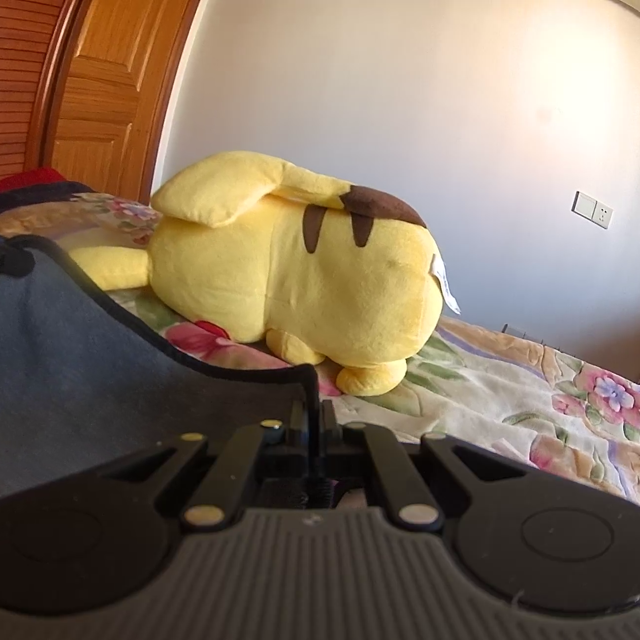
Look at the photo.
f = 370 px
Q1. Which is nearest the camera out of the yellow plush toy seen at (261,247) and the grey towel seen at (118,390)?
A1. grey towel

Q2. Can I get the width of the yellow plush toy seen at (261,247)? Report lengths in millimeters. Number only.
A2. 216

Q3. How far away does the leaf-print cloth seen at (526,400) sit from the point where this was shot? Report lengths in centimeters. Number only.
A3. 46.5

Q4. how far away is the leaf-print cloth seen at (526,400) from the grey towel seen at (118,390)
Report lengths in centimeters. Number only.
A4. 51.5

